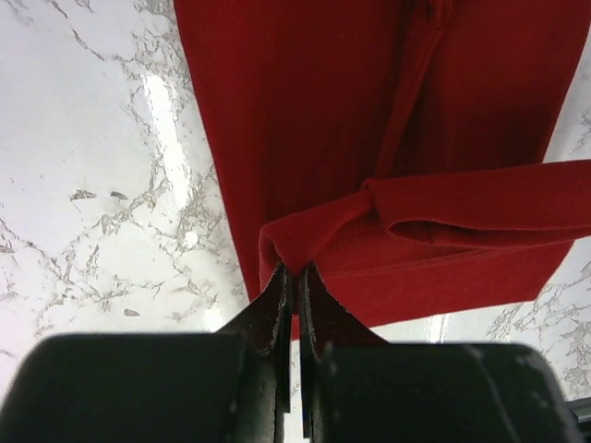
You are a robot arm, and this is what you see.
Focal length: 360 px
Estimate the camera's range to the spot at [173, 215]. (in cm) 22.4 centimetres
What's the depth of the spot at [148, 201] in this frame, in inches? 8.6 inches
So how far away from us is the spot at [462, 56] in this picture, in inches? 7.5 inches
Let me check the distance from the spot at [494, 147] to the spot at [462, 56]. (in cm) 6.1 centimetres
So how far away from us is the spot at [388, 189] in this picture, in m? 0.146 metres
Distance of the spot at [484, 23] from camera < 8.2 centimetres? no
